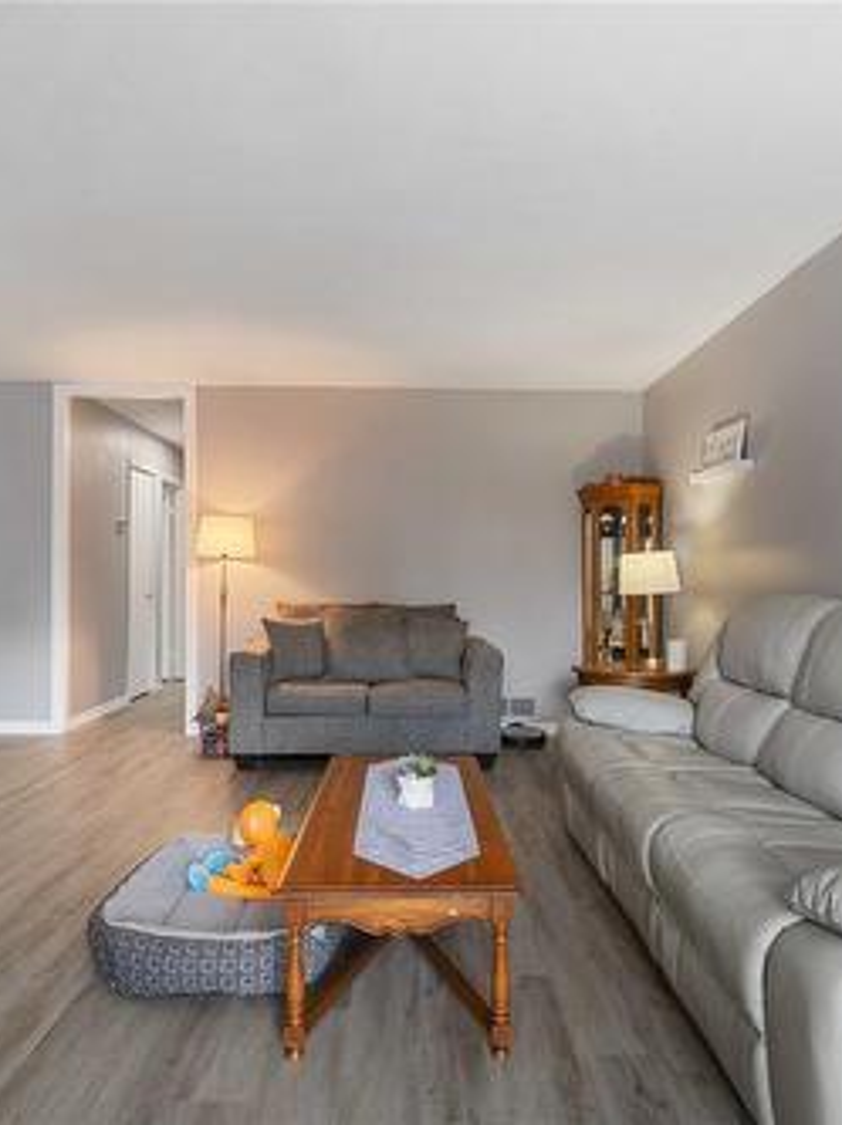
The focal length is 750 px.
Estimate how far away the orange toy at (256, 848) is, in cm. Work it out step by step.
Opposite edges: (277, 802), (237, 898)
Real size: about 30.7 cm
Apparent size = sqrt((277 - 237)^2 + (898 - 802)^2) = 104 px
Distance = focal length * real size / apparent size = 750 * 30.7 / 104 = 221.4 cm
